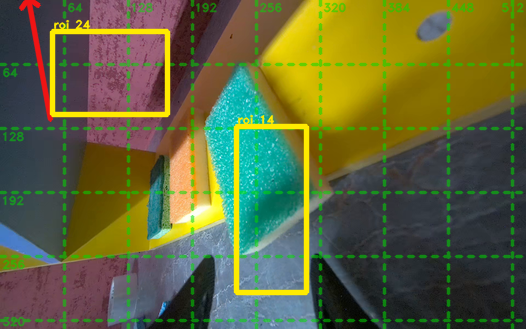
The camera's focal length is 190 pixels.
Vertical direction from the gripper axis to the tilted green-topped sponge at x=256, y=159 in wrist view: up
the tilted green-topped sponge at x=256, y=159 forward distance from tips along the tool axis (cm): 4.0
